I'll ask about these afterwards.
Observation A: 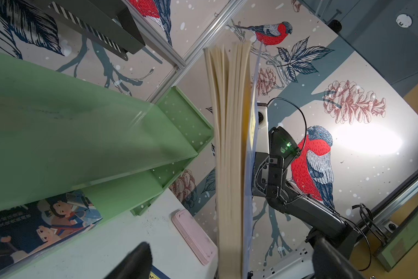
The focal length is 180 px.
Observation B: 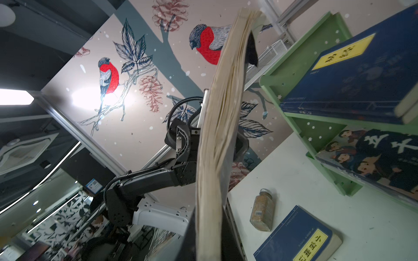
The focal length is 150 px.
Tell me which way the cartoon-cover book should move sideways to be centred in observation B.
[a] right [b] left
b

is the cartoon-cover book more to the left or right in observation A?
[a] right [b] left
b

